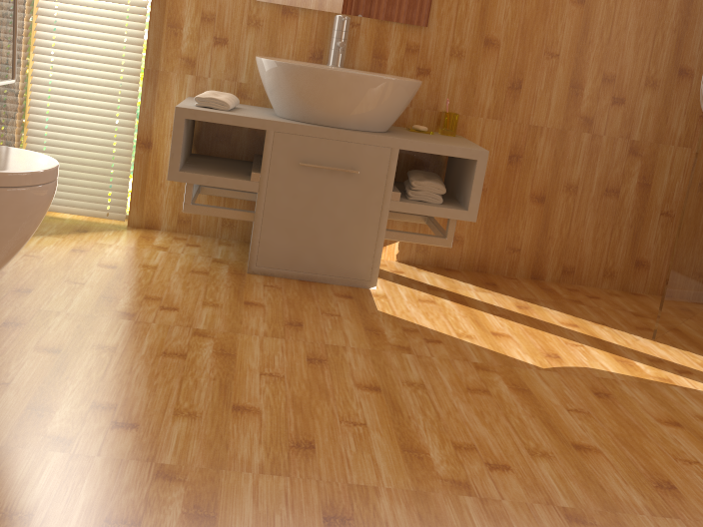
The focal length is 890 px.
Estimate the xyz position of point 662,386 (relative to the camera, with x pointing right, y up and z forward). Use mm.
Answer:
(947, -374, 2745)

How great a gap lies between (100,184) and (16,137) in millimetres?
378

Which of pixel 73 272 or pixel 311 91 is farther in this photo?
pixel 311 91

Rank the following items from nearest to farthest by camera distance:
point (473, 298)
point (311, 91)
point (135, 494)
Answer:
1. point (135, 494)
2. point (311, 91)
3. point (473, 298)

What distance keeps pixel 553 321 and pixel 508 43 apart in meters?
1.17

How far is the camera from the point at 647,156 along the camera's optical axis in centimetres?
378

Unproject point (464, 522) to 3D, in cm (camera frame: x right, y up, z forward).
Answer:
(22, -50, 176)

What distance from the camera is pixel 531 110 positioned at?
12.1 ft

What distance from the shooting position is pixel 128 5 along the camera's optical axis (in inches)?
141

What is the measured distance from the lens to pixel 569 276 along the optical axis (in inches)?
153

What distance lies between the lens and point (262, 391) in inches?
87.2

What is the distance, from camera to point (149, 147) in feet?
11.8

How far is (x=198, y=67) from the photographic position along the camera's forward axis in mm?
3526

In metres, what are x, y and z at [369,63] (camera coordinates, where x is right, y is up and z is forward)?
(0.08, 0.82, 3.58)

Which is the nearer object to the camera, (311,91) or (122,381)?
(122,381)

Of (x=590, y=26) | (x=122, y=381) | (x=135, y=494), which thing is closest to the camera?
(x=135, y=494)

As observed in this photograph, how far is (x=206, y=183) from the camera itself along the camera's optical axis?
3151mm

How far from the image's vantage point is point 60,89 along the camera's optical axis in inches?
138

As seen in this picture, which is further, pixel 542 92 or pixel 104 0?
pixel 542 92

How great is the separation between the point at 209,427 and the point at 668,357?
1.76 metres

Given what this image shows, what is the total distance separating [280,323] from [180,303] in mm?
325

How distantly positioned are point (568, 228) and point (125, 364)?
2.23 metres

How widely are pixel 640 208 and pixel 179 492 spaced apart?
108 inches
